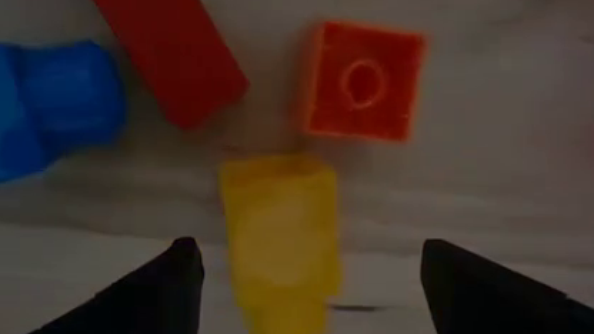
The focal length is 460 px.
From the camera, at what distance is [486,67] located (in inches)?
6.60

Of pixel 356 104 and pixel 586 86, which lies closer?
pixel 356 104

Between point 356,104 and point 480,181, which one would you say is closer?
point 356,104

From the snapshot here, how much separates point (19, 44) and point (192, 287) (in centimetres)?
9.3

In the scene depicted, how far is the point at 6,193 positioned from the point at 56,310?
4.3cm

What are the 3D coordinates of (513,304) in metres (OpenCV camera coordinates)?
(0.034, 0.022, 0.074)

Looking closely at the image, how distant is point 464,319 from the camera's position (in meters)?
0.087

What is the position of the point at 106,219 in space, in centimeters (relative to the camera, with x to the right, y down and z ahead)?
(-6.3, 1.7, 14.9)

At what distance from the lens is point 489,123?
0.172 m

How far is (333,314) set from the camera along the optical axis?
175 mm

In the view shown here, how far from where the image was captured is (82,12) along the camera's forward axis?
0.134 m

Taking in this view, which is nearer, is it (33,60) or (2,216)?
(33,60)

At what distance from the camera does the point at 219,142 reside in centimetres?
15.2

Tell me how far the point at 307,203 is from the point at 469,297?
0.182 feet

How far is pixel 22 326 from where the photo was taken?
150 mm

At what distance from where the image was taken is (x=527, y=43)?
0.555ft

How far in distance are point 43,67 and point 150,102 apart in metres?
0.037
